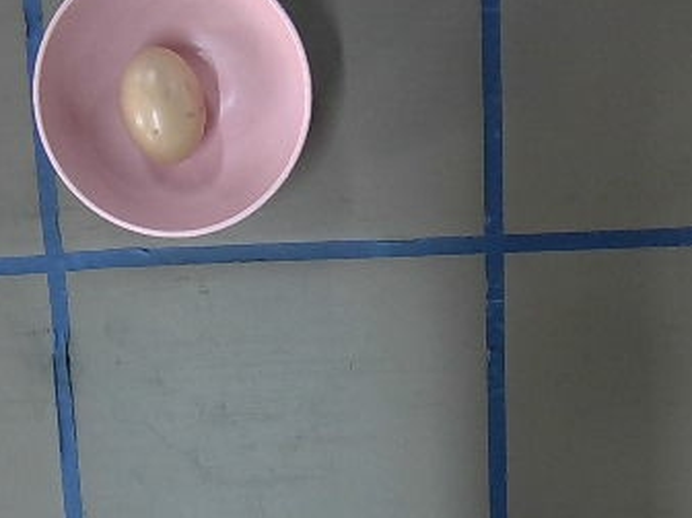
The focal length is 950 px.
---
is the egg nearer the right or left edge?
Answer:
Left.
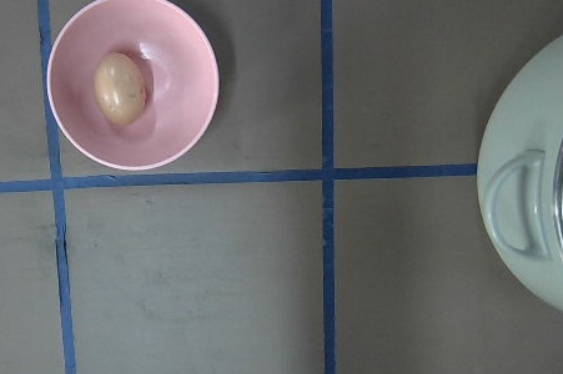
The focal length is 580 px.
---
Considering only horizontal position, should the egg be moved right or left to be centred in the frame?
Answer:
Right.
